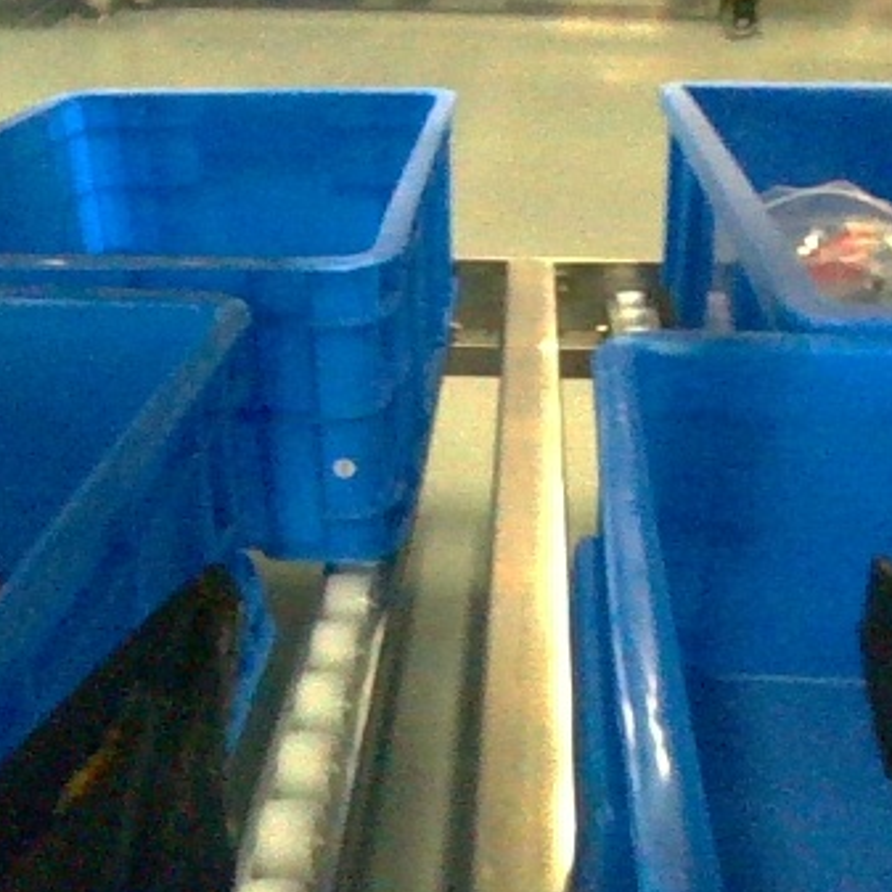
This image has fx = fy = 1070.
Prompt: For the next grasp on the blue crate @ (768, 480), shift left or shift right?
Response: right

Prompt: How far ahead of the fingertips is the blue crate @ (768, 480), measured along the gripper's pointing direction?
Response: 26.5 cm

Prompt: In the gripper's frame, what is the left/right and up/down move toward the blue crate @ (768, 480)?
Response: 11.3 cm right, 17.5 cm down

